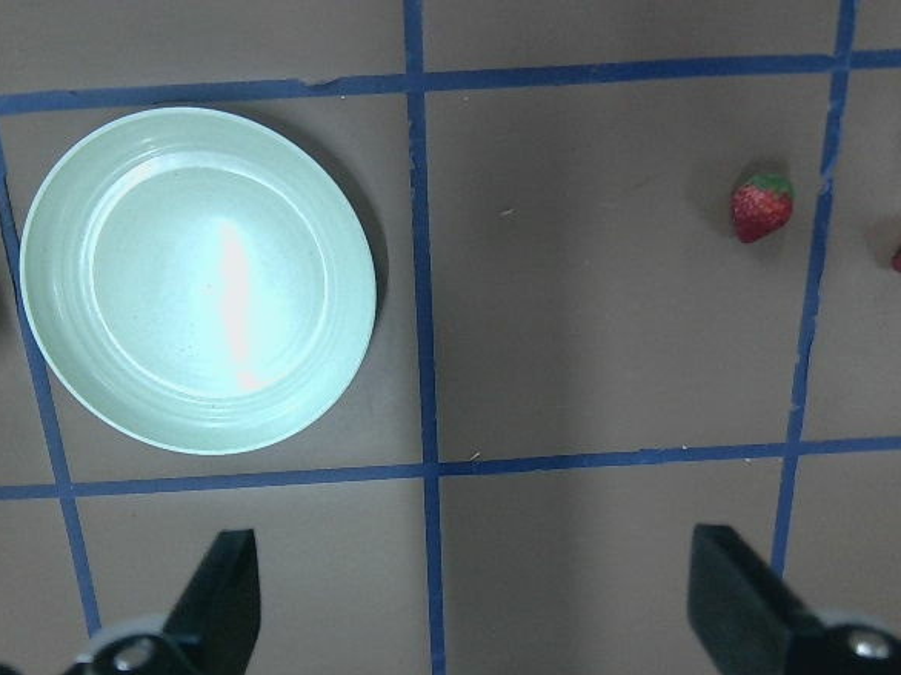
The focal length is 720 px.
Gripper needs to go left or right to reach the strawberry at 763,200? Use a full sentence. Horizontally, the strawberry at 763,200 is offset from the gripper to the right.
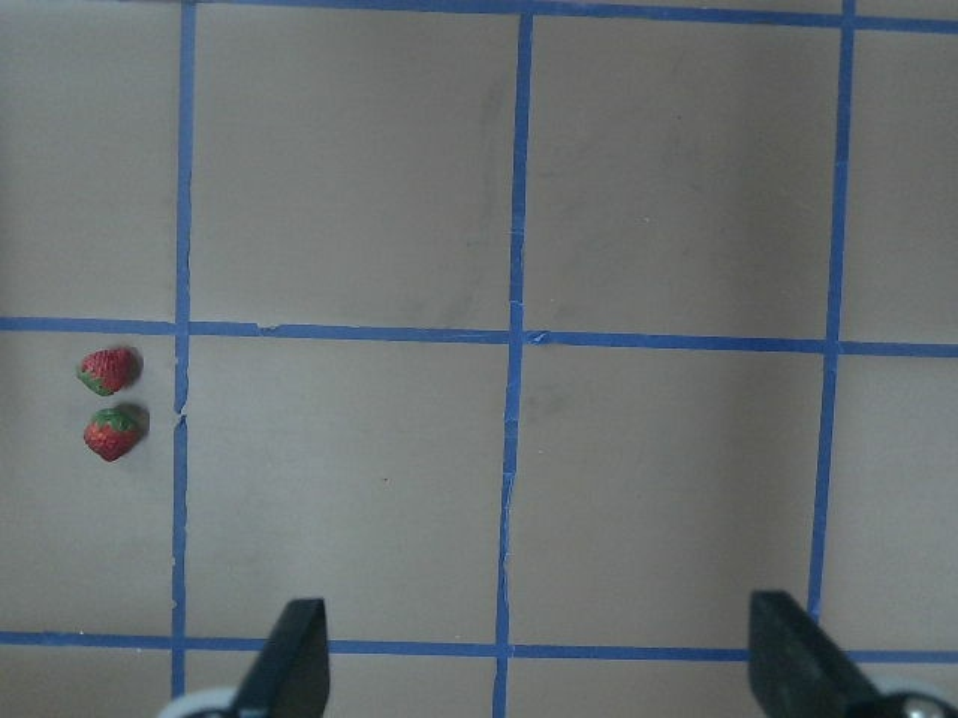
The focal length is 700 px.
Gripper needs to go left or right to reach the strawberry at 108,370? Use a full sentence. Horizontally, the strawberry at 108,370 is offset from the gripper to the left.
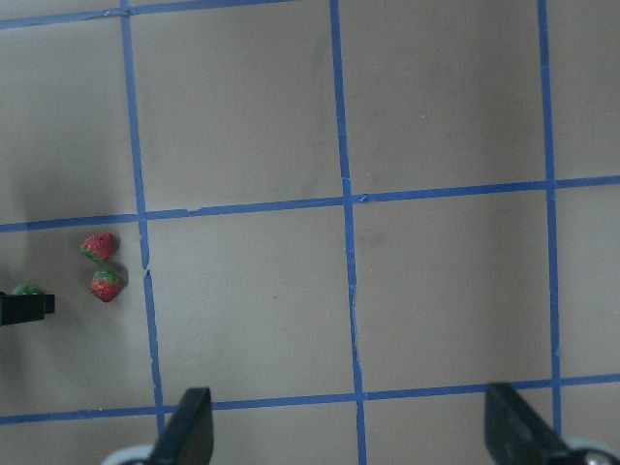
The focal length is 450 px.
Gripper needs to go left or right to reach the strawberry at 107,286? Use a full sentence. Horizontally, the strawberry at 107,286 is offset from the gripper to the left.
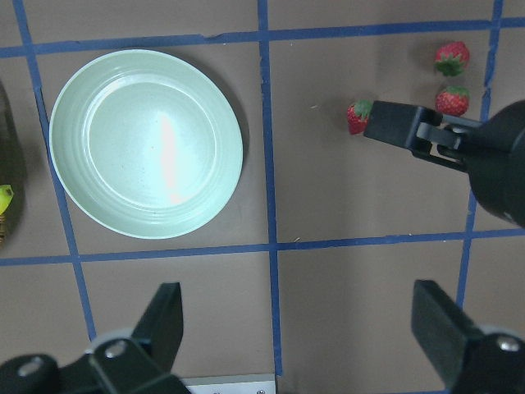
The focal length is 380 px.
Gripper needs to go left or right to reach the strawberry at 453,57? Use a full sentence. Horizontally, the strawberry at 453,57 is offset from the gripper to the right.
